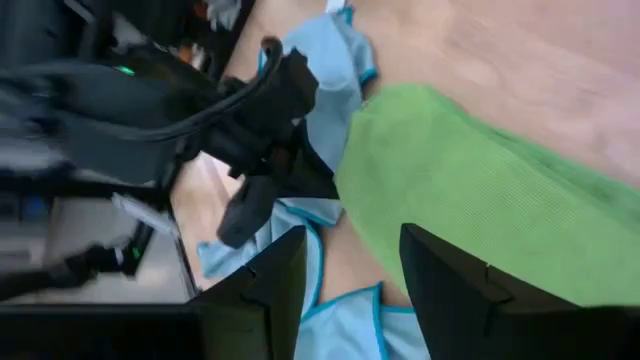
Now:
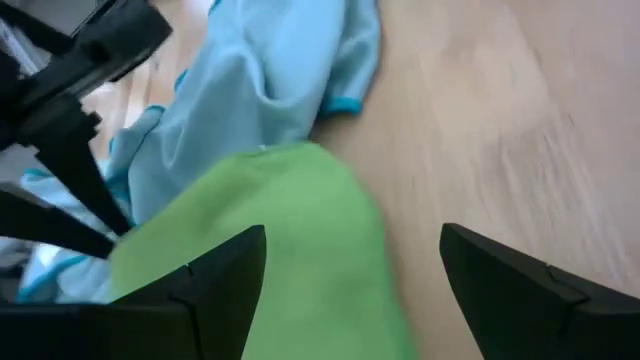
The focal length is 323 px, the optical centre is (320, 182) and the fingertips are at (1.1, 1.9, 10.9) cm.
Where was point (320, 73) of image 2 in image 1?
[350, 65]
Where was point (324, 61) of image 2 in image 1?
[349, 60]
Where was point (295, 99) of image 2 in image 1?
[347, 81]
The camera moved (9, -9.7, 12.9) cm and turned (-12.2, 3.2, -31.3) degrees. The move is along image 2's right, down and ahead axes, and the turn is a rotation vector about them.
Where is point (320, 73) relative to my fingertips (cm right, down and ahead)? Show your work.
In image 1: (350, 65)
Lens distortion: small
Corrected for the turn = (350, 65) rotated by (12.2, -3.2, 31.3) degrees = (416, 17)
Parallax in x = 416 - 320 = 96 px
Pixels from centre = 416 - 320 = 96 px
Depth = (focal length · move right - pixels from centre · move ahead) / parallax = (323 · 9 - 96 · 12.9) / 96 = (2907 - 1238.4) / 96 = 1668.6 / 96 = 17.4 cm
Right of the camera = (x - centre x) · depth / focal length = (320 - 320) · 17.4 / 323 = 0.0 cm
Down from the camera = (y - centre y) · depth / focal length = (73 - 182) · 17.4 / 323 = -5.9 cm
From the fingertips = (right, down, depth) - fingertips = (0.0, -5.9, 17.4) - (1.1, 1.9, 10.9) = (-1.1, -7.8, 6.5) cm
Between the fingers? no
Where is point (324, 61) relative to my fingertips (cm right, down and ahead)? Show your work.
In image 1: (349, 60)
Lens distortion: small
Corrected for the turn = (349, 60) rotated by (12.2, -3.2, 31.3) degrees = (418, 11)
Parallax in x = 418 - 324 = 94 px
Pixels from centre = 418 - 320 = 98 px
Depth = (focal length · move right - pixels from centre · move ahead) / parallax = (323 · 9 - 98 · 12.9) / 94 = (2907 - 1264.2) / 94 = 1642.8 / 94 = 17.5 cm
Right of the camera = (x - centre x) · depth / focal length = (324 - 320) · 17.5 / 323 = 0.2 cm
Down from the camera = (y - centre y) · depth / focal length = (61 - 182) · 17.5 / 323 = -6.6 cm
From the fingertips = (right, down, depth) - fingertips = (0.2, -6.6, 17.5) - (1.1, 1.9, 10.9) = (-0.9, -8.5, 6.6) cm
Between the fingers? no
